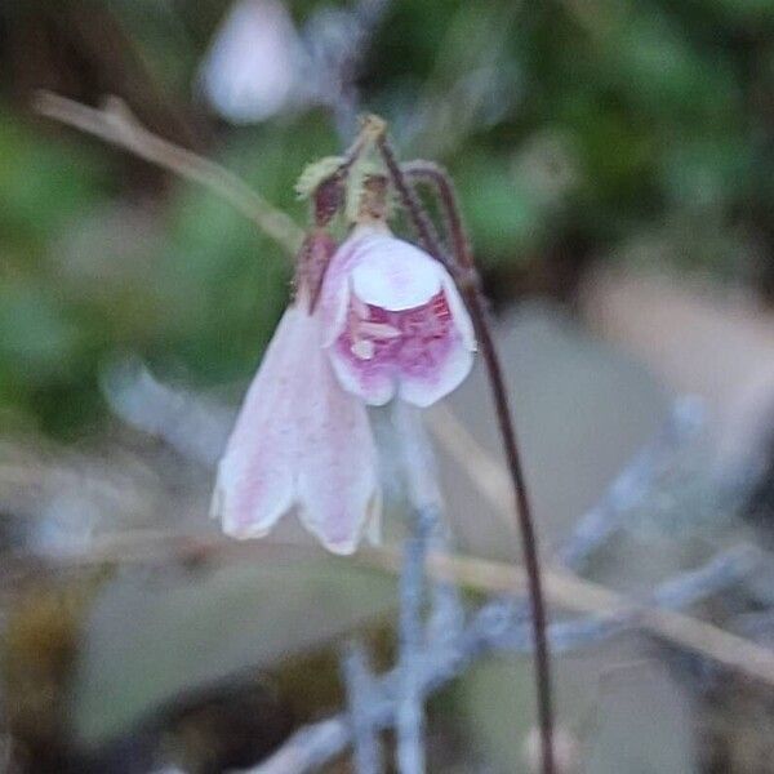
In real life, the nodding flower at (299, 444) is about 1 centimeter long.
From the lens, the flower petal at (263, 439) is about 8 centimeters away.
